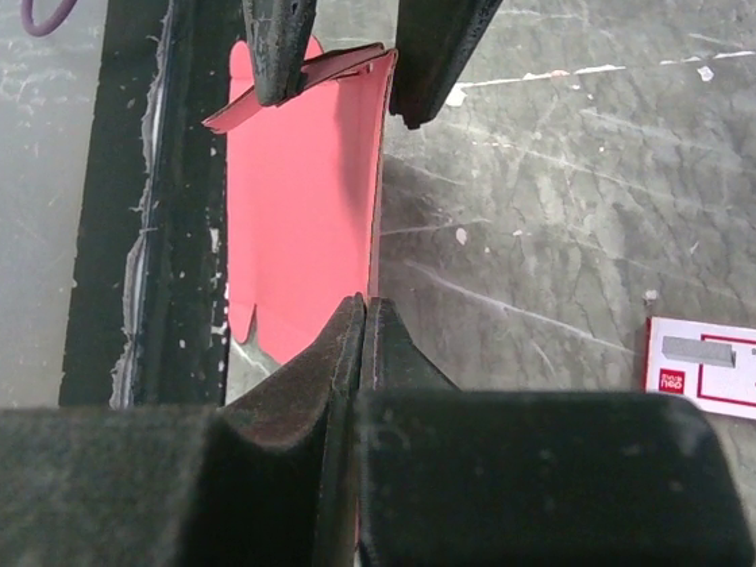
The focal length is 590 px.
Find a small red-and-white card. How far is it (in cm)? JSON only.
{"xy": [753, 374], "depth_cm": 23.9}
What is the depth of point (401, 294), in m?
0.309
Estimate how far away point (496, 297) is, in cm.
29.3
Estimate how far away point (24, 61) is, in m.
0.430
